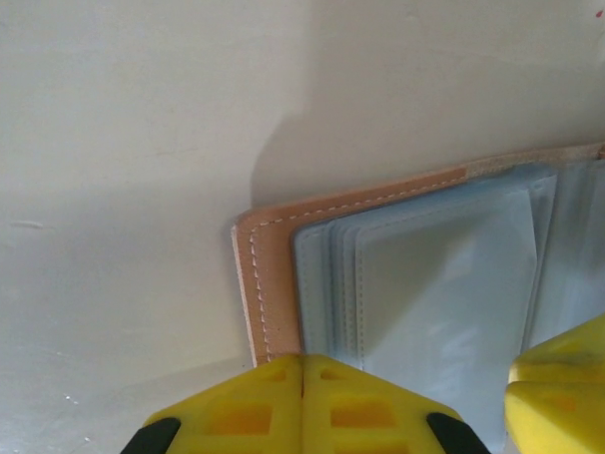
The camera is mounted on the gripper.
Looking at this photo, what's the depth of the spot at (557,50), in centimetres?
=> About 9.8 cm from the camera.
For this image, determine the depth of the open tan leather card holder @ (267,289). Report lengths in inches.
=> Approximately 3.5 in.
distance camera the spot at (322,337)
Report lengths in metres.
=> 0.098 m, roughly.
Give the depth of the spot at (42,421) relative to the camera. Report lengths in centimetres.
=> I'd estimate 8.4 cm.
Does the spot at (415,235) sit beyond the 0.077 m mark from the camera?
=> yes
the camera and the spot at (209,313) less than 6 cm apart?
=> no
